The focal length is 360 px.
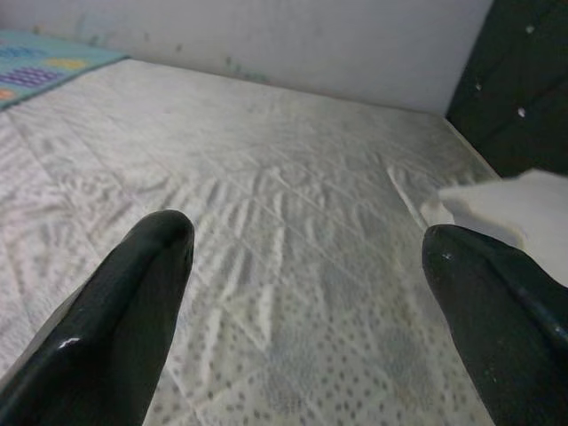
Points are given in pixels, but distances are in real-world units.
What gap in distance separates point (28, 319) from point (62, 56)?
1.044 meters

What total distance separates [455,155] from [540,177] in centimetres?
39.5

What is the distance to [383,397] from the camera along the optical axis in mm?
397

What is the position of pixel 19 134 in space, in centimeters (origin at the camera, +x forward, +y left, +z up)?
(72.5, 54.1, 15.6)

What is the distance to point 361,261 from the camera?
582 mm

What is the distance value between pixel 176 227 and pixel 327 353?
1.266 ft

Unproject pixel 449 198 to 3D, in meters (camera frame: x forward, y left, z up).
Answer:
(0.649, -0.290, 0.025)

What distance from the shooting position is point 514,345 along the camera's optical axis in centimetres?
6.5

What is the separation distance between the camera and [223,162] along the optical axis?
0.765 metres

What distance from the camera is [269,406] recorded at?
36.5 cm

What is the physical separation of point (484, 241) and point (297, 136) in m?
0.896

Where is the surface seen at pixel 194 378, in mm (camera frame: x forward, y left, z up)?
(375, 97, -173)

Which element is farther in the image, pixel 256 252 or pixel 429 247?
pixel 256 252

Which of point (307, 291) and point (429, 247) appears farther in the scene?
point (307, 291)

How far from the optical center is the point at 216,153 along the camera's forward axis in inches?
31.44

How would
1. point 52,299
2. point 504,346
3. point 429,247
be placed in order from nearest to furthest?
point 504,346
point 429,247
point 52,299

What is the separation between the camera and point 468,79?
1.185 meters

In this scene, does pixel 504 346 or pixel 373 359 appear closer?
pixel 504 346

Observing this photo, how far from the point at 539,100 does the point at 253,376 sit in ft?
2.968

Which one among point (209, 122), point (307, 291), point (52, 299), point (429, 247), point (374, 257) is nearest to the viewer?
point (429, 247)

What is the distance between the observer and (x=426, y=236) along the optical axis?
0.102m

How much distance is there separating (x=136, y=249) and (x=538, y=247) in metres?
0.528

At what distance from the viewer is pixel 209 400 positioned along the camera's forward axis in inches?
14.15
